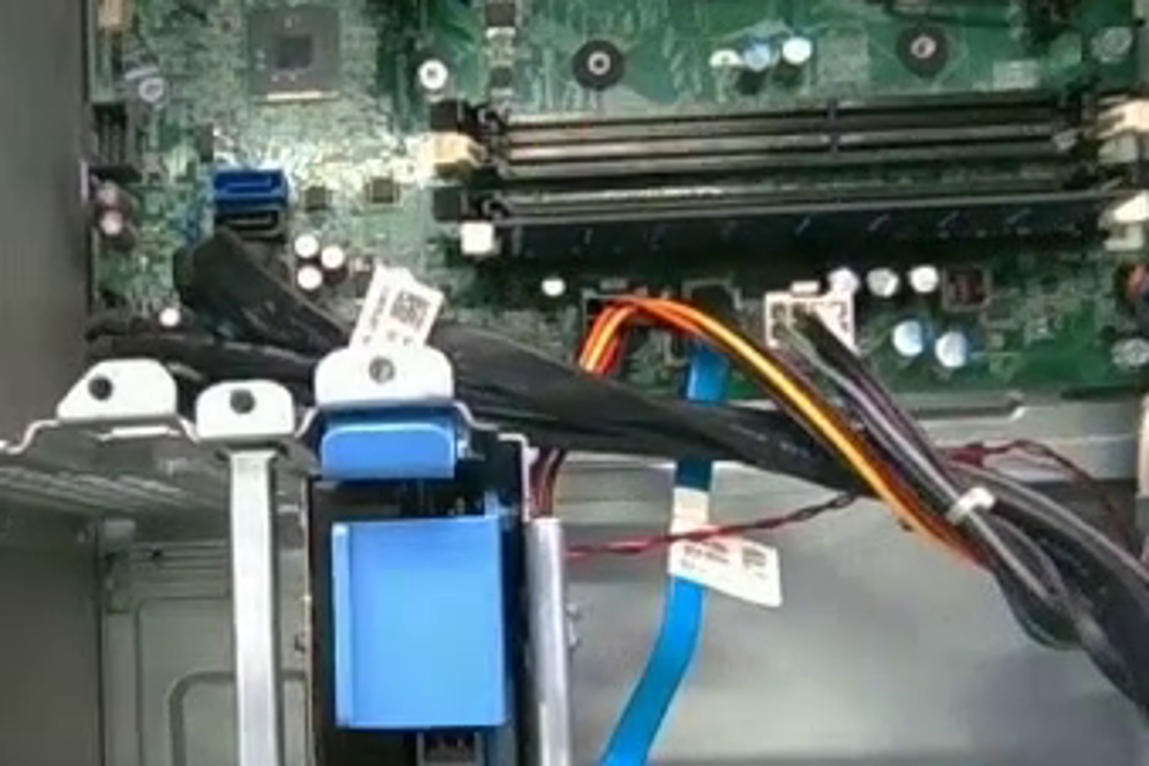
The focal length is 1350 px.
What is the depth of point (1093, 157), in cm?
29.5
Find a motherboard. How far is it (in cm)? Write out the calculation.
Location: (516, 5)
Edge pixels: (93, 49), (1137, 49)
Span in pixels = 1137 - 93 = 1044 px
Real span ~ 24.2 cm
Depth = focal length * real span / span in pixels = 1350 * 24.2 / 1044 = 31.3 cm
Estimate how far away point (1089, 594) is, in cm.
24.2
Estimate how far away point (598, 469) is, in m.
0.32
